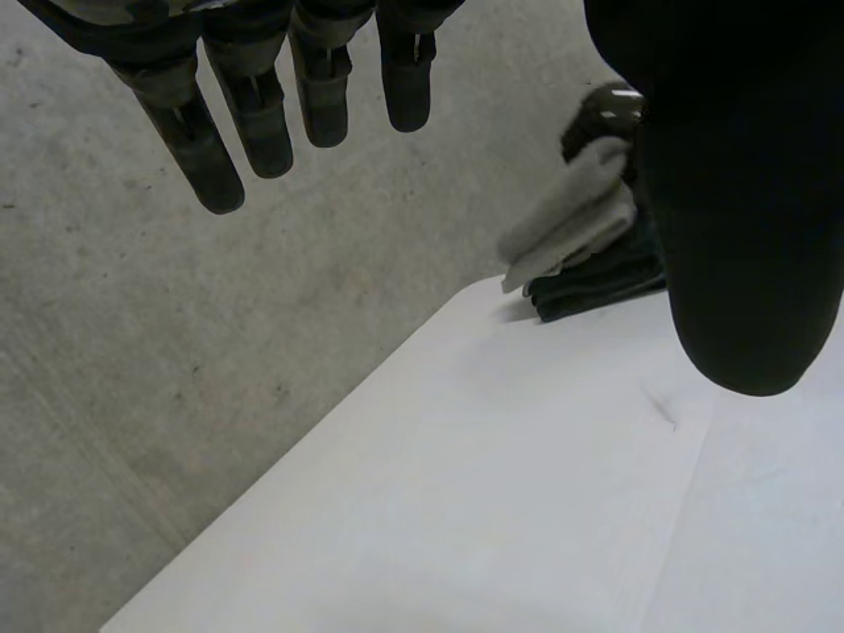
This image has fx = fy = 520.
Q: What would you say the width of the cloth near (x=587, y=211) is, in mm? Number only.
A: 87
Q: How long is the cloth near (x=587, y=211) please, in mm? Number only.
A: 205
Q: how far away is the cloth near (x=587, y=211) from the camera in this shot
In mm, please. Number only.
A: 569
